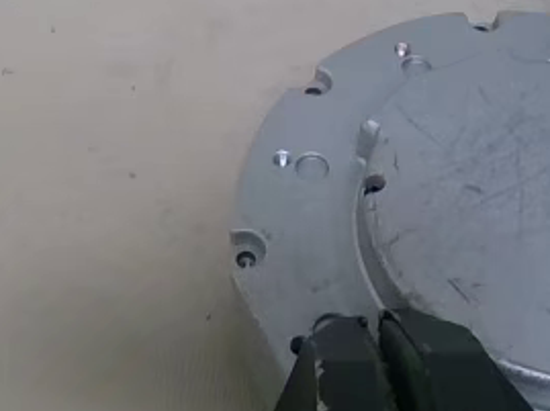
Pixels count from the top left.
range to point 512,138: 0.120 m.
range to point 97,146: 0.155 m.
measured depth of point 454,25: 0.139 m.
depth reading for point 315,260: 0.114 m.
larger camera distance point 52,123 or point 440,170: Point 52,123.
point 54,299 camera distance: 0.136 m.
